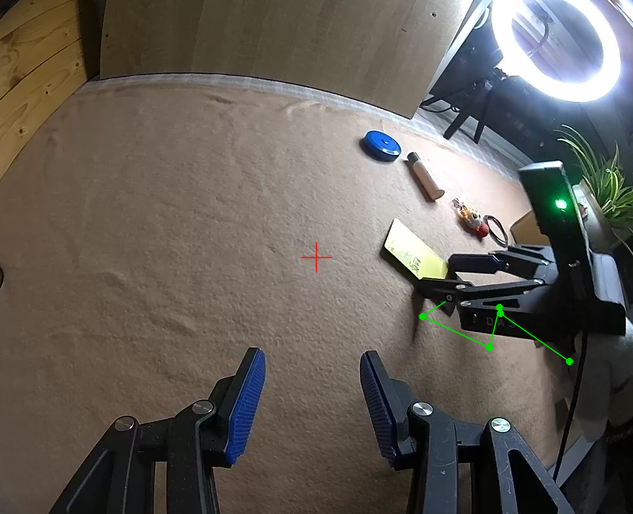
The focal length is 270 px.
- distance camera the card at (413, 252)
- approximately 25cm
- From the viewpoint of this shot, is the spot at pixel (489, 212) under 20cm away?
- no
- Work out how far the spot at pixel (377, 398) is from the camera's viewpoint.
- approximately 8cm
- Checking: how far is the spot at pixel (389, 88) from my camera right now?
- approximately 38cm
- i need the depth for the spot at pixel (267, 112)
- approximately 30cm
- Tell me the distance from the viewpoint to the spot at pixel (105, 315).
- approximately 14cm
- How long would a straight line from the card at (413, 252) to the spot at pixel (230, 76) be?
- approximately 36cm
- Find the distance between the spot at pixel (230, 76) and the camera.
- approximately 34cm
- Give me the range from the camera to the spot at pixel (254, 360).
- approximately 10cm
